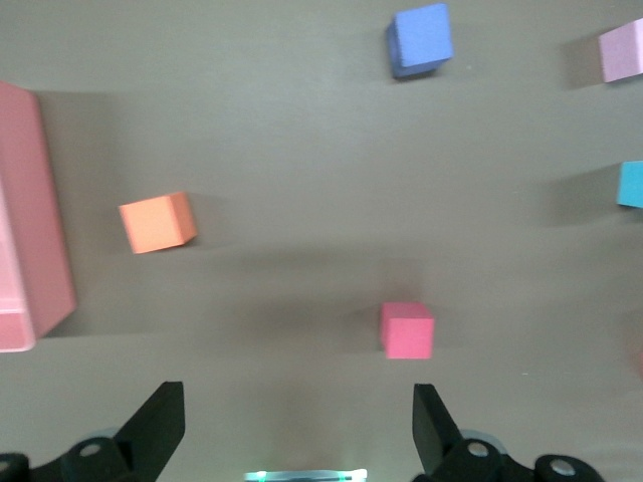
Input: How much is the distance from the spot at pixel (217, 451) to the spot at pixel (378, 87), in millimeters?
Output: approx. 601mm
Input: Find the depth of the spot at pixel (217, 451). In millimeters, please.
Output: approx. 622mm
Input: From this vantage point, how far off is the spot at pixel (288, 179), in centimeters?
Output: approx. 52.8cm
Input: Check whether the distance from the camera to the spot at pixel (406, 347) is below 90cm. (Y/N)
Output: Y
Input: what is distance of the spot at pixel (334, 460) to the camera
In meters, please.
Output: approx. 0.632m
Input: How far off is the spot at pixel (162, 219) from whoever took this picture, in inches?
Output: approx. 18.7in
